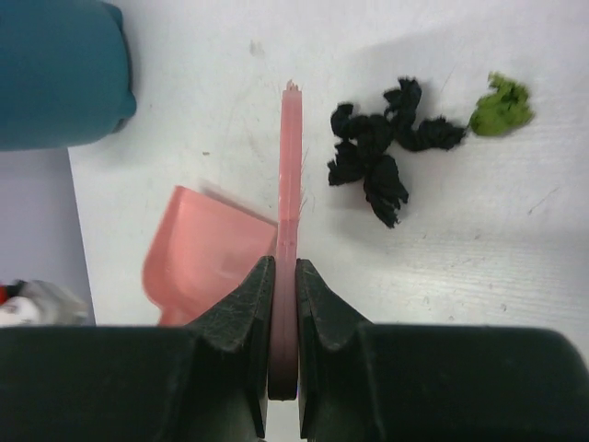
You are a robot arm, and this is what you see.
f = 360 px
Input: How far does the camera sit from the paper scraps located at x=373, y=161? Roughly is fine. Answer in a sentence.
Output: Along the camera's viewing axis, the paper scraps located at x=373, y=161 are 11 inches out.
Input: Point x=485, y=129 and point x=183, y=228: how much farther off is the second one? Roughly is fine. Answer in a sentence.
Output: Seen from the camera, point x=183, y=228 lies further off than point x=485, y=129 by about 7 inches.
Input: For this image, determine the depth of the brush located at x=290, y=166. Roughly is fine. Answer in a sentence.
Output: The distance between the camera and the brush located at x=290, y=166 comes out to 6 inches.
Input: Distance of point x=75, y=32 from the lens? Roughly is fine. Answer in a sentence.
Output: In camera coordinates, point x=75, y=32 has a depth of 16 inches.
